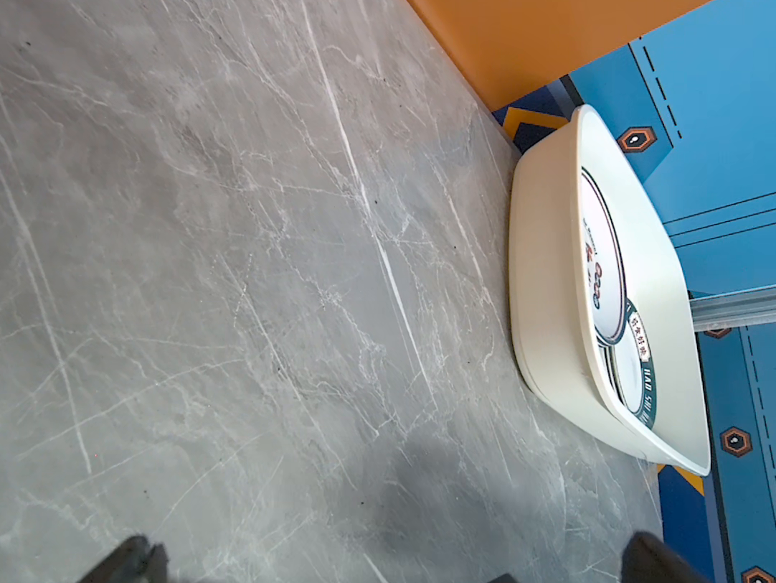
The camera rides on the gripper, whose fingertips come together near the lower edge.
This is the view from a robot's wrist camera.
how far is the hand from the white plastic bin at (540, 282) at the finger tips

about 38.9 cm

